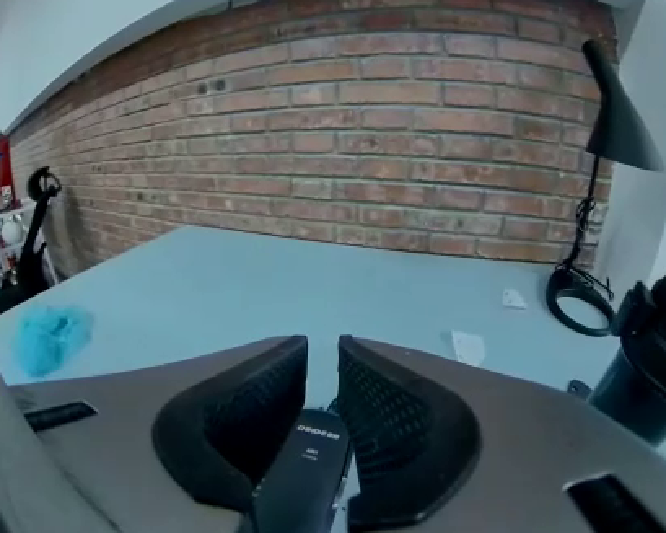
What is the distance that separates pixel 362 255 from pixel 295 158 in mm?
299

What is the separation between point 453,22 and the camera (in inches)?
13.49

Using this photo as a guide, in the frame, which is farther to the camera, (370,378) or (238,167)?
(238,167)

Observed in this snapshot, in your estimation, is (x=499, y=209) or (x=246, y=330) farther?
(x=499, y=209)

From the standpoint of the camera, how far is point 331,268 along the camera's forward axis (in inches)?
21.59

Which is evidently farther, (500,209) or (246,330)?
(500,209)

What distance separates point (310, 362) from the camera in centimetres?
32.6

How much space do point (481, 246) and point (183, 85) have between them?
98.2 centimetres

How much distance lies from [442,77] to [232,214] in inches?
26.80

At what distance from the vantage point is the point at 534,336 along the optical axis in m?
0.34

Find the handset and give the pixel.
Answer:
(298,502)

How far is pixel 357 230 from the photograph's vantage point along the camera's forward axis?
0.63 meters

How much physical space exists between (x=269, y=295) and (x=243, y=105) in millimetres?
509

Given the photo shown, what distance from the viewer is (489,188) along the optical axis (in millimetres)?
500

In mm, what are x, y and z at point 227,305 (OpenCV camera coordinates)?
(-184, 73, 420)

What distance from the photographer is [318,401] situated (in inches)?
10.89

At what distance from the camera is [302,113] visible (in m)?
0.52

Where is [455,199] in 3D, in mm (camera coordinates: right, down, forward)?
(290, -148, 533)
